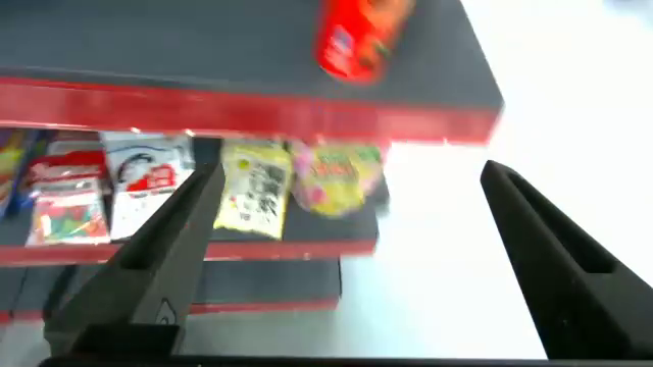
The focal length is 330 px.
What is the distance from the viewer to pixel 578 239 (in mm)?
85

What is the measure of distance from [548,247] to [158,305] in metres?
0.094

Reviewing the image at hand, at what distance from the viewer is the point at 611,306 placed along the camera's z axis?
2.66 inches

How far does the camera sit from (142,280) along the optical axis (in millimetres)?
71

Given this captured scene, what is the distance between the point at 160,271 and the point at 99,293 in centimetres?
1.2

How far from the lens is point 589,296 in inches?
2.78

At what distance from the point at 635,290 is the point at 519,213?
0.031 metres

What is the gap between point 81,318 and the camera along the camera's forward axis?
0.207 ft

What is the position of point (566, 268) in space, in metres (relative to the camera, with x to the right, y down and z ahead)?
(0.055, 0.019, 0.077)

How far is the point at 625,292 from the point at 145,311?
100 millimetres

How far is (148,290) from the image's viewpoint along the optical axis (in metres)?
0.069

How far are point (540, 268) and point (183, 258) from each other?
0.093 metres

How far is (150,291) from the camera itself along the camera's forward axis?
7.0cm

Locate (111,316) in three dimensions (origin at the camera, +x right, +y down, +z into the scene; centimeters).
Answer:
(-4.1, 2.5, 6.3)

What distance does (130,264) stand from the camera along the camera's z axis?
0.251 feet

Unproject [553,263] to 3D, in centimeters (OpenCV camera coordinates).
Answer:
(5.5, 1.9, 8.2)

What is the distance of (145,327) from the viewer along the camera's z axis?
0.062m
